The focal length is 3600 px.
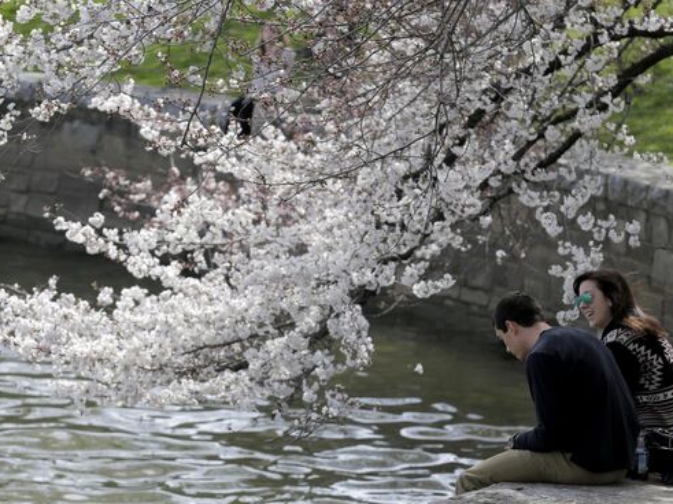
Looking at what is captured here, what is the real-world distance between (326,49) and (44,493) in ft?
19.3

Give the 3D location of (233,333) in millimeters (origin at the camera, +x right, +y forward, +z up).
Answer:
(-636, 22263, -505)

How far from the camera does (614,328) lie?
15716 millimetres

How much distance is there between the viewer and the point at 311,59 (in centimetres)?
1805

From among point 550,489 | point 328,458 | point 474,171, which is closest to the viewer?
point 550,489

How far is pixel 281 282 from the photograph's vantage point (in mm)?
21749

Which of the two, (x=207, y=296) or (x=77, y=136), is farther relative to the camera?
(x=77, y=136)

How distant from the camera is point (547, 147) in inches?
952

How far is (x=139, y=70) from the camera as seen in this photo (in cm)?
4240

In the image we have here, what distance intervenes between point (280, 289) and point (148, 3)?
17.6 feet

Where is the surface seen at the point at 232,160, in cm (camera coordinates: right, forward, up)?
(-65, 2237, 57)

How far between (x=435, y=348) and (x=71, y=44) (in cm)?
1383

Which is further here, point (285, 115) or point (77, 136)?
point (77, 136)

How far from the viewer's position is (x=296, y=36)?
19390 mm

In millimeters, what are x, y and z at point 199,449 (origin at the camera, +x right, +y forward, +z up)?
(-963, 25278, -1392)

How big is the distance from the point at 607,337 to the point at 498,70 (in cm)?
475

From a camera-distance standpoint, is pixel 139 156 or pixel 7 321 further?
pixel 139 156

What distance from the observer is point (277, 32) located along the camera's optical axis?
19.5 m

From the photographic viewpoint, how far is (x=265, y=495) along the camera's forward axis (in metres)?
23.1

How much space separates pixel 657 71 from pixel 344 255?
19.5 m

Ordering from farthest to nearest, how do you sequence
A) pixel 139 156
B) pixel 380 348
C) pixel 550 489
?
pixel 139 156 > pixel 380 348 > pixel 550 489

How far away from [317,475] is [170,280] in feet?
5.74

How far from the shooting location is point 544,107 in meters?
21.3
